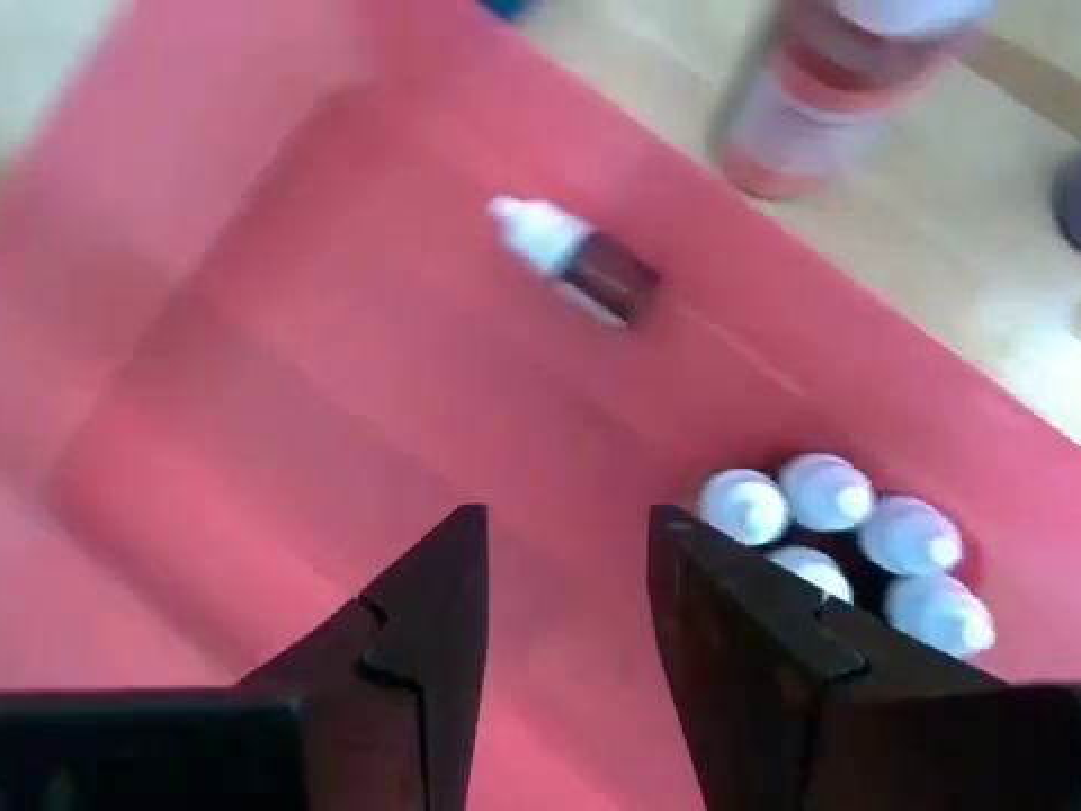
Tell me the actual length of the stray bottle at column 606, row 280. I need it in mm. Answer: 50 mm
The stray bottle at column 606, row 280: how wide, in mm? Answer: 17 mm
which of the white-capped bottle at column 742, row 498 and the red tray does the camera see from farther away Answer: the red tray
How far is the stray bottle at column 606, row 280 from where the picture was taken, in mm? Answer: 191 mm
